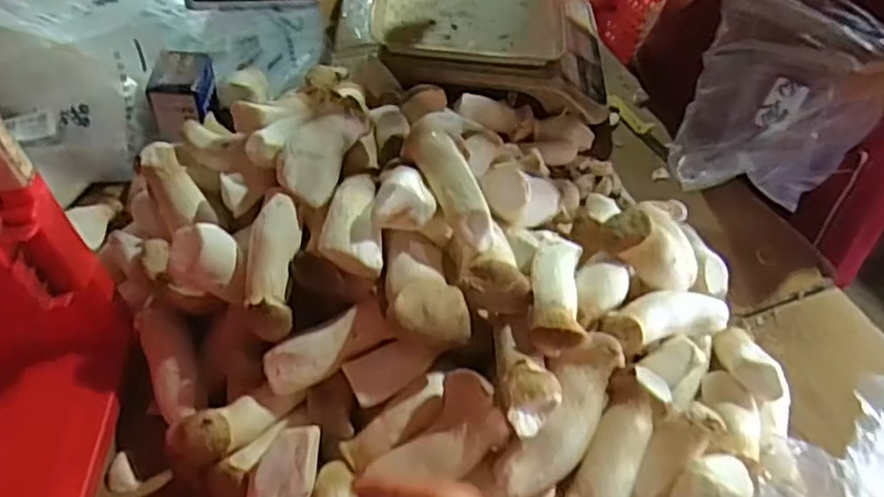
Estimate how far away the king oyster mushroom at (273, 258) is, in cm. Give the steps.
Opposite edges: (280, 191), (263, 339)
Actual span ~ 9.9 cm
Apparent span = sqrt((280 - 263)**2 + (339 - 191)**2) = 149 px
Focal length ~ 700 px
Distance from the camera = focal length * actual span / apparent span = 700 * 9.9 / 149 = 46.5 cm
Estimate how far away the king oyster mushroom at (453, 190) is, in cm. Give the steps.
Opposite edges: (413, 125), (490, 245)
Actual span ~ 9.7 cm
Apparent span = sqrt((490 - 413)**2 + (245 - 125)**2) = 143 px
Distance from the camera = focal length * actual span / apparent span = 700 * 9.7 / 143 = 47.5 cm
